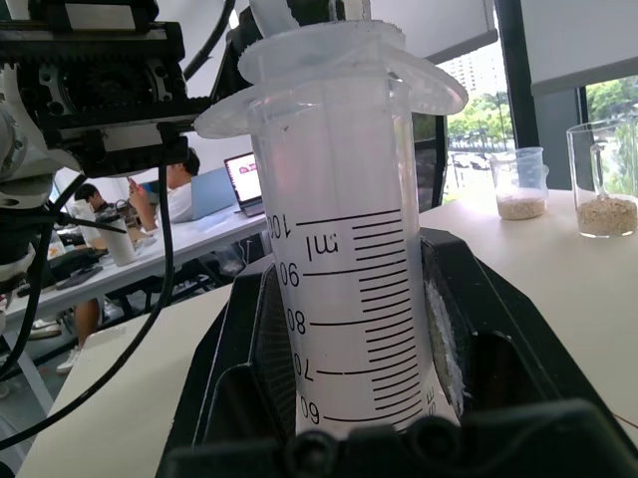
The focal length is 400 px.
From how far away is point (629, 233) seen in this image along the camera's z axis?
1.390 ft

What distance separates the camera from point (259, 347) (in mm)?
66

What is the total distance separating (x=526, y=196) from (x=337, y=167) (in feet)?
1.848

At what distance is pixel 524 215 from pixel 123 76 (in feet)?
1.852

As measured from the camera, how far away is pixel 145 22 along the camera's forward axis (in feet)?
0.432

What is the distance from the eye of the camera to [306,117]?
7.2 centimetres

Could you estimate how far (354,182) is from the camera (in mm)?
72

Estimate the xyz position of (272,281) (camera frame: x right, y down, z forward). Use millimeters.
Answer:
(-9, 9, 85)

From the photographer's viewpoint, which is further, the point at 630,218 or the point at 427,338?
the point at 630,218

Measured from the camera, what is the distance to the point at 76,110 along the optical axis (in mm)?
127

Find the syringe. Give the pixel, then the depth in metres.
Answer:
(339, 300), 0.075 metres

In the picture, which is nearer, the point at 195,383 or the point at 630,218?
the point at 195,383

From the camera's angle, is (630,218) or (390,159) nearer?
(390,159)

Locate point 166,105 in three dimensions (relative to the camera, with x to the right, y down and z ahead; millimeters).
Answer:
(-54, -49, 141)

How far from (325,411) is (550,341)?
0.149ft

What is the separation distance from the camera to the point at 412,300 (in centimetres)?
7.9

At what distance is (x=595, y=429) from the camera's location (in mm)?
52

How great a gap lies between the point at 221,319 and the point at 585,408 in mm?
59
